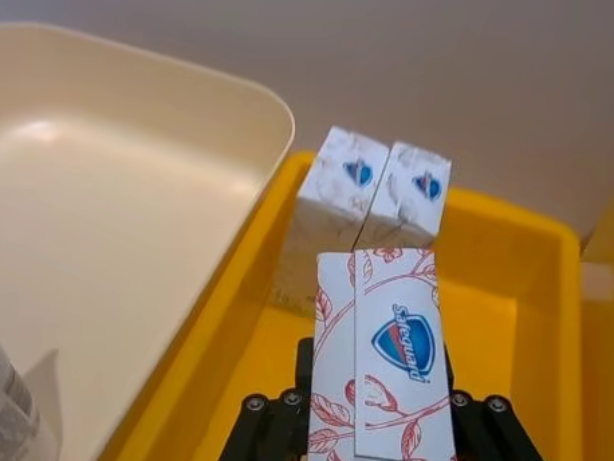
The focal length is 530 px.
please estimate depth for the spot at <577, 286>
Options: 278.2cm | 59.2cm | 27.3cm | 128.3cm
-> 27.3cm
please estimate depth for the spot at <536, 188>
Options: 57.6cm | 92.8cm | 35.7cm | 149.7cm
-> 35.7cm
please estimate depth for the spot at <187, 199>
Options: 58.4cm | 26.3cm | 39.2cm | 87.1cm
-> 39.2cm
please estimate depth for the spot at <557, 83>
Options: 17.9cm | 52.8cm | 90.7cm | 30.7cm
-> 30.7cm
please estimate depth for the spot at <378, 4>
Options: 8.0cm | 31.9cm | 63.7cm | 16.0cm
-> 31.9cm
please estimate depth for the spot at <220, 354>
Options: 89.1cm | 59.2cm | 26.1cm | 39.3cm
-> 26.1cm
